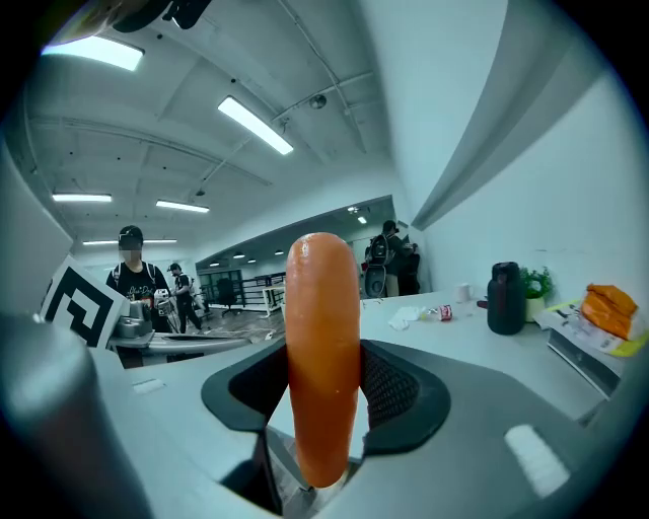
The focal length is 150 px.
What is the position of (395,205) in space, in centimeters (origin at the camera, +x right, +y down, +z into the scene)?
(117.6, -93.2, 233.9)

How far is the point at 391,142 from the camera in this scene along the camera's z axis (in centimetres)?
174.8

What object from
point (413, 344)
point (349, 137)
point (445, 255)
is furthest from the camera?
point (349, 137)

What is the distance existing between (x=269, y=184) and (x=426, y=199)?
3.376 m

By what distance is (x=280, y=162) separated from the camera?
2.670 metres

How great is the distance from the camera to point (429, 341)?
420mm

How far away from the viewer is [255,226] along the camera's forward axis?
3561 mm

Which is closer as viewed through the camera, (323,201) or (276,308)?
(323,201)

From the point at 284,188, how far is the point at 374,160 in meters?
1.985

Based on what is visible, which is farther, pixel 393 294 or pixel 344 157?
pixel 344 157

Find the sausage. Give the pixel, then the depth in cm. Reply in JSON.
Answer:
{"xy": [325, 344], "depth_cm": 7.7}

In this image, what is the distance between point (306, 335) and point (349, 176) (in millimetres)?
3073

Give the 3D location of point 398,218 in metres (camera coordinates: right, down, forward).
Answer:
(1.196, -0.705, 2.338)

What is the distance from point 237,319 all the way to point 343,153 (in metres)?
4.326

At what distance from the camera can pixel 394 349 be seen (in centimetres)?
7.1

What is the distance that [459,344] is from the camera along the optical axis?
13.50 inches

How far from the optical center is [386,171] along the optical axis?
2.366 metres

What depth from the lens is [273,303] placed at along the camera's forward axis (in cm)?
366.5
